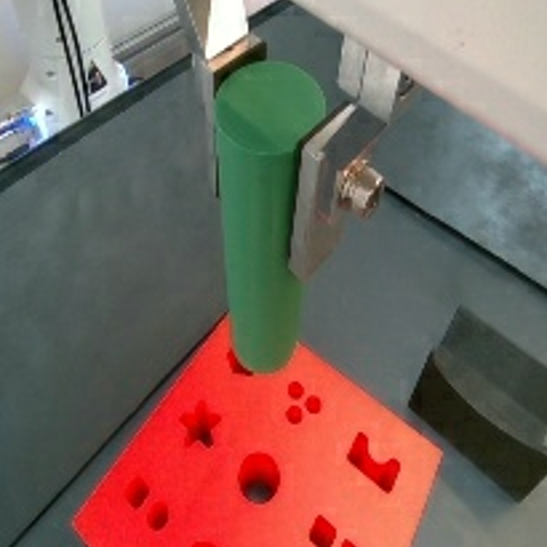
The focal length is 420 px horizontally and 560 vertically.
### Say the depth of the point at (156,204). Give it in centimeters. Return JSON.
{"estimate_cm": 45.5}

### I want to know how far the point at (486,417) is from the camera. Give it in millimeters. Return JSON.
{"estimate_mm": 392}

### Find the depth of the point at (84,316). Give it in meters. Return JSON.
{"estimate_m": 0.402}

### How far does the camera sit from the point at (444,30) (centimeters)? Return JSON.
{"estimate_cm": 7.0}

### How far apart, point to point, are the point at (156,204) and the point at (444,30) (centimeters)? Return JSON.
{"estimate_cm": 41.7}

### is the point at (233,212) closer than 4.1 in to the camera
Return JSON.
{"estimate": false}

